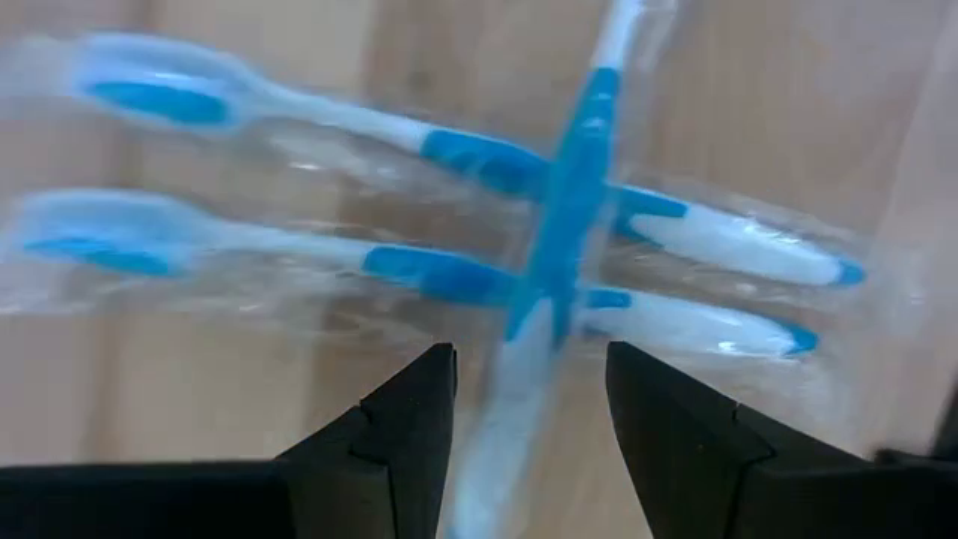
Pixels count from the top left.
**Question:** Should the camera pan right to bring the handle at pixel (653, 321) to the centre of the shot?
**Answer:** yes

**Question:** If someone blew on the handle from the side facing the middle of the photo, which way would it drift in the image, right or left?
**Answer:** right

